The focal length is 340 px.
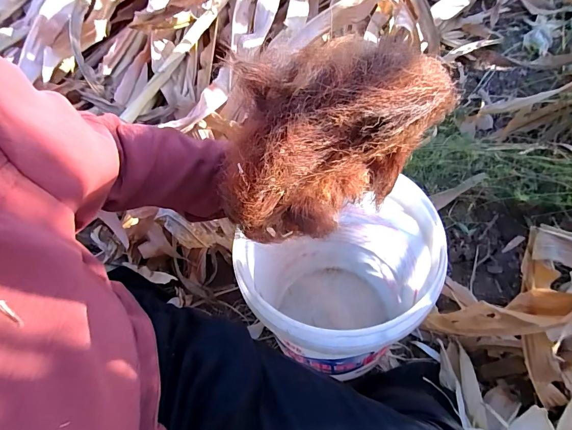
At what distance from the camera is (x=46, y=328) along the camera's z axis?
18.8cm

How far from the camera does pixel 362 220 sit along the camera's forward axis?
0.692 m

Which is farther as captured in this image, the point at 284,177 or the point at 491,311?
the point at 491,311

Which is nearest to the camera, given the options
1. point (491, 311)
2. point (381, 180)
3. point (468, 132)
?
point (381, 180)

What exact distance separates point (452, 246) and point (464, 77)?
67.9 cm

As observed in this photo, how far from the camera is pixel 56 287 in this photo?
19.0 centimetres

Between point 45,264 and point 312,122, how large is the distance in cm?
21.2

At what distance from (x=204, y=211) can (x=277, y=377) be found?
22.1 cm

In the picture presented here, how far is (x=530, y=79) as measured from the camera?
111.2 cm

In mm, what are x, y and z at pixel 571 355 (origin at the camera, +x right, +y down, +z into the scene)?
(377, 185, 447)

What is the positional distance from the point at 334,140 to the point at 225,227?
410 mm

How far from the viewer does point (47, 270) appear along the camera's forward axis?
0.185m

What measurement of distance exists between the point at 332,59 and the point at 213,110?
0.441 m

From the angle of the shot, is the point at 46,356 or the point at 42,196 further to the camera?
the point at 42,196

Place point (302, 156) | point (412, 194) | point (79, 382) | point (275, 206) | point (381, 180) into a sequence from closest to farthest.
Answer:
point (79, 382)
point (302, 156)
point (275, 206)
point (381, 180)
point (412, 194)

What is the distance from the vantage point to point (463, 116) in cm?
104.7

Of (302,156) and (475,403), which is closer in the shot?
(302,156)

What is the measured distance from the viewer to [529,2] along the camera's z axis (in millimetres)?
1369

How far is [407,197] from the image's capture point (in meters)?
0.551

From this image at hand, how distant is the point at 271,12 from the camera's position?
0.819 m

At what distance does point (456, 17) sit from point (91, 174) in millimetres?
1438

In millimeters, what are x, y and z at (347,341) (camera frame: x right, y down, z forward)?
(76, 156, 418)

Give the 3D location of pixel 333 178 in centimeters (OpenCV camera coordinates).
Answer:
(5.6, -4.2, 39.5)
